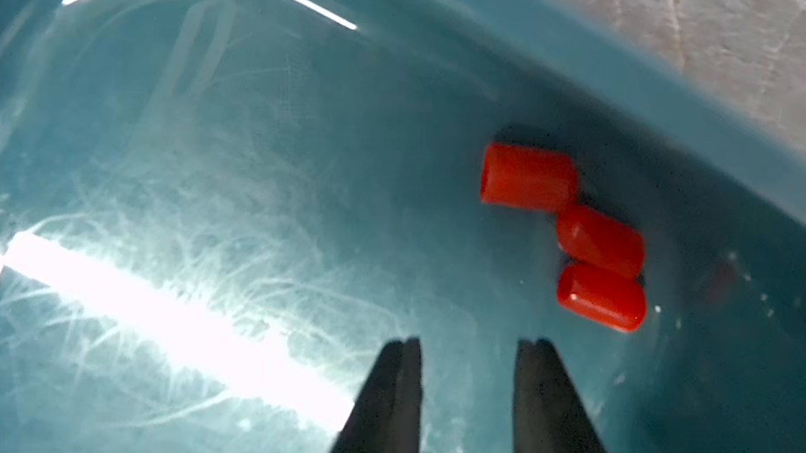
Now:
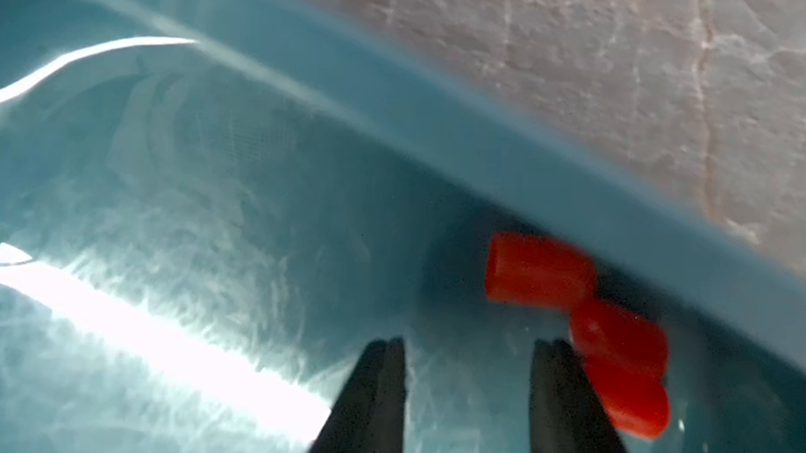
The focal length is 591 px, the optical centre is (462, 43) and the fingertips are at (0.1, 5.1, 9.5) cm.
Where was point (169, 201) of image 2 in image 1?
[202, 113]
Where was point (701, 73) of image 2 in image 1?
[676, 5]
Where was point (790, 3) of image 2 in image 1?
out of view
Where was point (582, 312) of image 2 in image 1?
[567, 216]
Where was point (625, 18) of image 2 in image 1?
out of view
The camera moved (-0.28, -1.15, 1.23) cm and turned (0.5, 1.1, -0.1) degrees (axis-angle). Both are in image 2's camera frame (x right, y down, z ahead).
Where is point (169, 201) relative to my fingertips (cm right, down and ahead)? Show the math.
In image 1: (202, 113)
Lens distortion: small
With the camera's turn undone = (202, 113) rotated by (-0.5, -1.1, 0.1) degrees = (188, 118)
Disparity in y = 118 - 201 = -83 px
Pixels from centre = 118 - 43 = 75 px
Depth = (focal length * move down - pixels from centre * move ahead) / disparity = (591 * (-1.15) - 75 * 1.23) / (-83) = (-679.65 - 92.25) / (-83) = -771.9 / (-83) = 9.3 cm
Right of the camera: about -4.6 cm
Down from the camera: about 2.3 cm
Offset = (right, down, depth) - fingertips = (-4.6, 2.3, 9.3) - (0.1, 5.1, 9.5) = (-4.7, -2.8, -0.2) cm
Between the fingers? no
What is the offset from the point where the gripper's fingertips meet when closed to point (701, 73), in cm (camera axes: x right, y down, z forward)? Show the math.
In image 1: (676, 5)
Lens distortion: small
With the camera's turn undone = (676, 5) rotated by (-0.5, -1.1, 0.1) degrees = (663, 11)
Disparity in y = 11 - 73 = -62 px
Pixels from centre = 11 - 43 = -32 px
Depth = (focal length * move down - pixels from centre * move ahead) / disparity = (591 * (-1.15) - (-32) * 1.23) / (-62) = (-679.65 - (-39.36)) / (-62) = -640.29 / (-62) = 10.3 cm
Right of the camera = (x - centre x) * depth / focal length = (701 - 462) * 10.3 / 591 = 4.2 cm
Down from the camera = (y - centre y) * depth / focal length = (73 - 43) * 10.3 / 591 = 0.5 cm
Offset = (right, down, depth) - fingertips = (4.2, 0.5, 10.3) - (0.1, 5.1, 9.5) = (4.1, -4.6, 0.8) cm
Between the fingers? no
